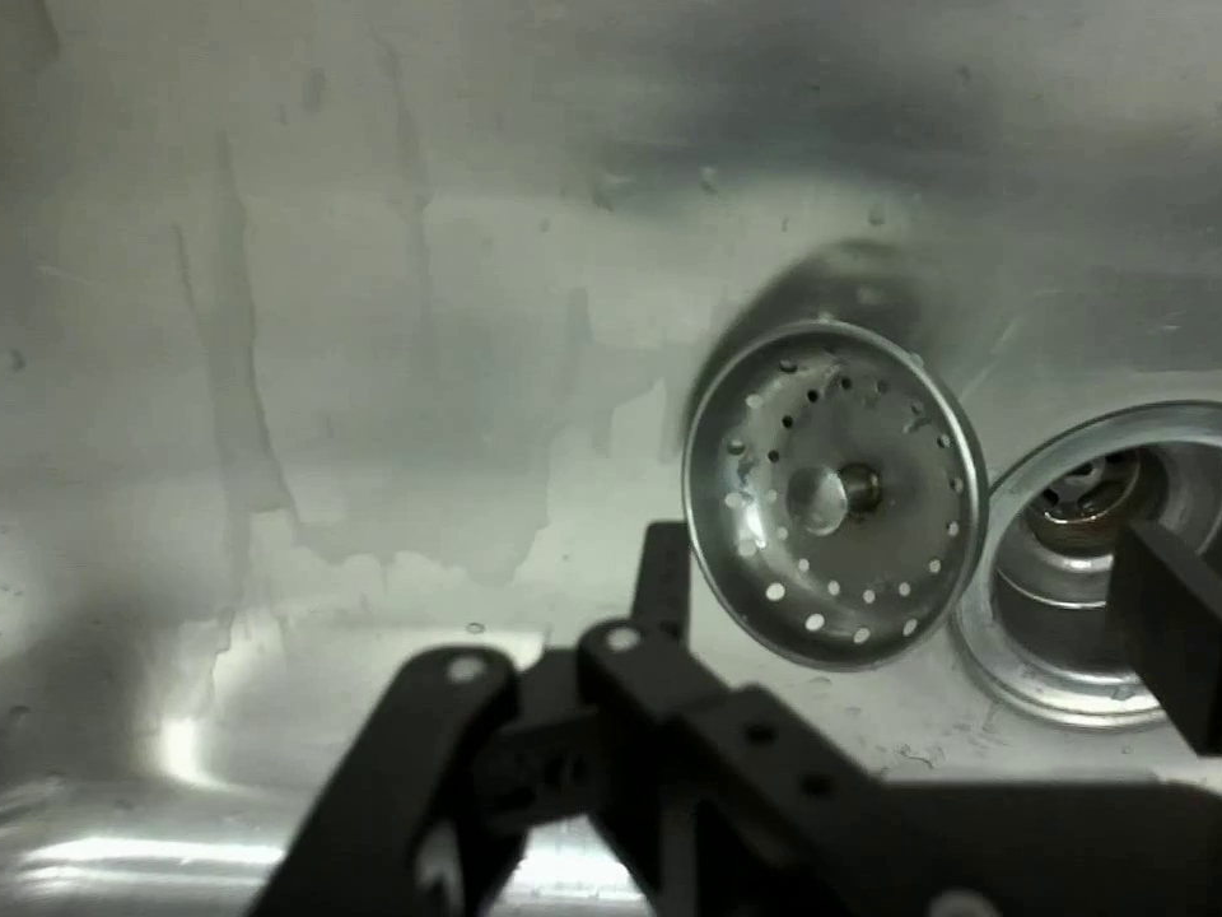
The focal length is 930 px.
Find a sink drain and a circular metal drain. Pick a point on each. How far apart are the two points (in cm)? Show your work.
Sink drain: at (1207, 469), depth ~ 27.6 cm
Circular metal drain: at (834, 466), depth ~ 23.4 cm
Offset across the image ~ 11.5 cm
Depth offset = 27.6 - 23.4 = 4.2 cm
Distance = sqrt(offset across the image**2 + depth offset**2) = sqrt(11.5**2 + 4.2**2) = 12.2 cm
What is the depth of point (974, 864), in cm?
7.5
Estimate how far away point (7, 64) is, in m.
0.201
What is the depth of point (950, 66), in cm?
20.3
